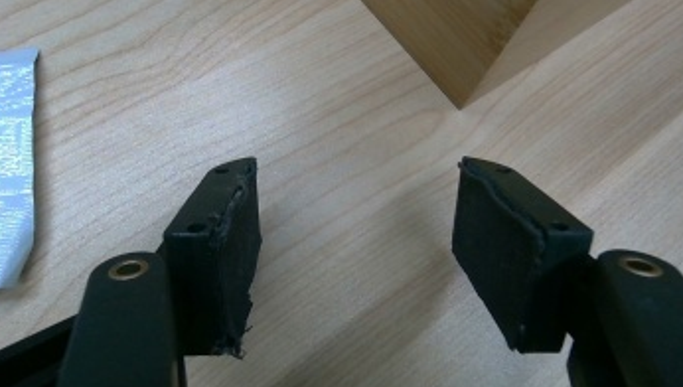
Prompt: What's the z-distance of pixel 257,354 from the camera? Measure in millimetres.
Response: 98 mm.

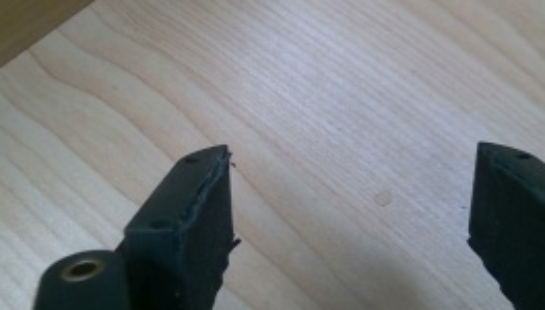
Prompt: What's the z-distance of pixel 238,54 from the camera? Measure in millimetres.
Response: 164 mm.

